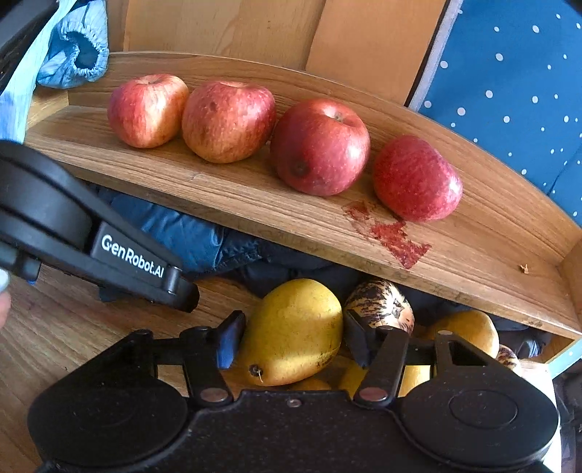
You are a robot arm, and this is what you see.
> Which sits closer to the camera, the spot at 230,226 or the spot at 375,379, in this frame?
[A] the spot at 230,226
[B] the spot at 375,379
B
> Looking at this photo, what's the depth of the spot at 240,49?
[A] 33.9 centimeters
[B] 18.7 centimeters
B
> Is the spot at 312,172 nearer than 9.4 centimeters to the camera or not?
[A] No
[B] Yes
A
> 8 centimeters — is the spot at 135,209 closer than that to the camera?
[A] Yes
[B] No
B
